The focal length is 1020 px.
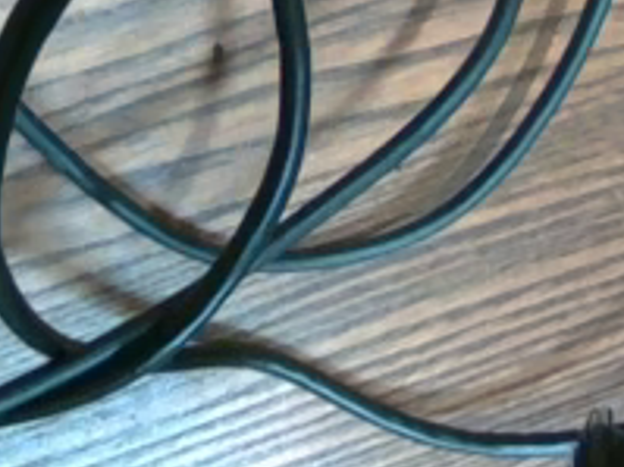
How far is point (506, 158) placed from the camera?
206 mm

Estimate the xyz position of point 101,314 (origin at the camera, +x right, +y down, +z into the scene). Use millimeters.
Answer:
(-39, 15, 188)

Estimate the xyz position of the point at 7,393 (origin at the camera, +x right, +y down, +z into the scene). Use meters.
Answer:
(-0.054, 0.029, 0.179)

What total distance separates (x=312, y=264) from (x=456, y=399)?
0.05 metres

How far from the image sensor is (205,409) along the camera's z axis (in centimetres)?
20.4

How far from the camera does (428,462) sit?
230mm

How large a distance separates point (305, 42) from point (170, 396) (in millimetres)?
73

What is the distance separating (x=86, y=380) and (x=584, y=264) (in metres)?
0.11

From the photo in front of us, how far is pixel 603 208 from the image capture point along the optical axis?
0.740 ft

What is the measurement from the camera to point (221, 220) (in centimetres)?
19.2

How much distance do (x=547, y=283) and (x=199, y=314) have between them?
0.08 meters

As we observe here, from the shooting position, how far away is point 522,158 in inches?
8.15

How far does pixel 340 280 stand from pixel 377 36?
0.158ft

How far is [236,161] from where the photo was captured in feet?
0.62

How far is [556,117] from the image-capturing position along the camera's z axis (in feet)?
0.70

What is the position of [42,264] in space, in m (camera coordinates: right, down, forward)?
(-0.048, 0.006, 0.180)

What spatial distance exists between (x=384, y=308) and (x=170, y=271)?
0.05 metres

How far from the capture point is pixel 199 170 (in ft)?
0.61
